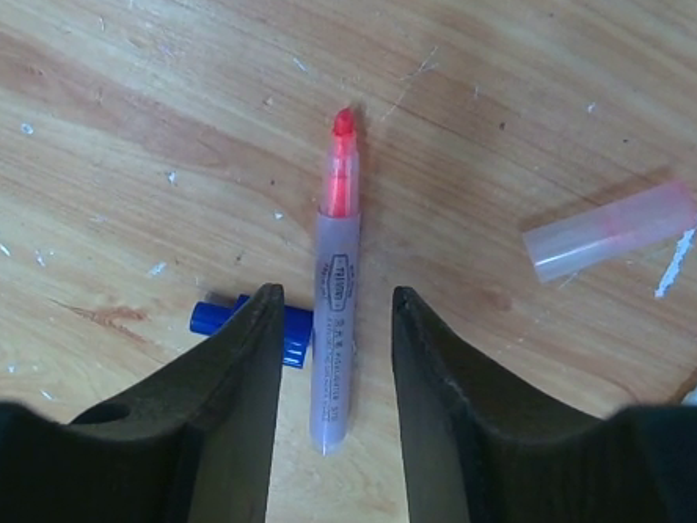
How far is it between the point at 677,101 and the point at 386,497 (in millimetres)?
151

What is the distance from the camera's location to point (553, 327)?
0.171 m

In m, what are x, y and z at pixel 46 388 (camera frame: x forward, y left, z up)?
(0.201, 0.099, -0.041)

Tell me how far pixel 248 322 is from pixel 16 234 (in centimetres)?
9.6

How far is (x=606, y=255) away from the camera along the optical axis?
152 millimetres

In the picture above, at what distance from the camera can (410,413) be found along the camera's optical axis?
0.367 feet

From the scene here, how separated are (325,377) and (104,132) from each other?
89 mm

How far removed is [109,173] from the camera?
15.9 centimetres

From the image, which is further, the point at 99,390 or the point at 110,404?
the point at 99,390

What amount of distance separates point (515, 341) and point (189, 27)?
120mm

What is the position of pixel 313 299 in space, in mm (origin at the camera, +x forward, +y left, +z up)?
(174, 10, -10)

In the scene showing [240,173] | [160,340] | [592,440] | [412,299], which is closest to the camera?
[592,440]

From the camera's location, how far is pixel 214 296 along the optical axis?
0.176 metres

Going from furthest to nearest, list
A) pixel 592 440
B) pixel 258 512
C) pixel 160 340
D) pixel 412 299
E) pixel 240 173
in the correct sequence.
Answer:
pixel 160 340
pixel 240 173
pixel 412 299
pixel 258 512
pixel 592 440

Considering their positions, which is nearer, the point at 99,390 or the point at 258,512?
the point at 258,512

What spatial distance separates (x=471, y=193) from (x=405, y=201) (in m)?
0.017

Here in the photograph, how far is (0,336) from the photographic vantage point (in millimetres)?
192

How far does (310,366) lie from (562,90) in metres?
0.105

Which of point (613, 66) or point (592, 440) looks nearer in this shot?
point (592, 440)

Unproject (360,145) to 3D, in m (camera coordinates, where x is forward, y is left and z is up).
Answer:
(0.149, -0.003, 0.029)

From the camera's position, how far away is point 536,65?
136 mm

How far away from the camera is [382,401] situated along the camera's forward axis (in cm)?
19.0

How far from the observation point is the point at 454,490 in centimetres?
7.2
